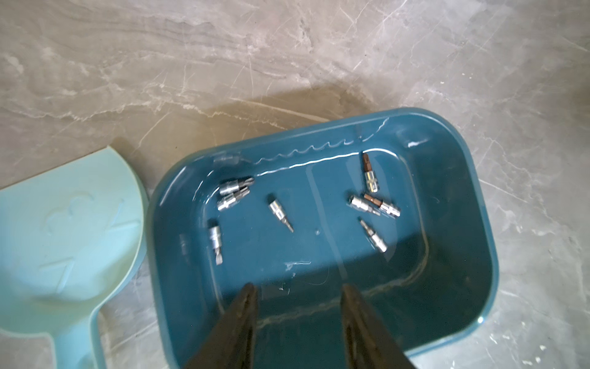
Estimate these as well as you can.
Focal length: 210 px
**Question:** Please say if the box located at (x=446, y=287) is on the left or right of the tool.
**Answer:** right

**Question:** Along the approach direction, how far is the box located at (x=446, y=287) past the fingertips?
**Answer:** 6.0 centimeters

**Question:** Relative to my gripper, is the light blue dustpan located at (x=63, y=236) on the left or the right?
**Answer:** left

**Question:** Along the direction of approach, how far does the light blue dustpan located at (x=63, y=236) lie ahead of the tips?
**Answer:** 8.9 centimeters

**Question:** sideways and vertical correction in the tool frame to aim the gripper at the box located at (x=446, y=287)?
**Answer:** 13.4 centimeters to the right, 7.5 centimeters down

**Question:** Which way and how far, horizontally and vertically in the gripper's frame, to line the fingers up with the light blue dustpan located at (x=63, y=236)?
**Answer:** 22.1 centimeters to the left, 4.5 centimeters down

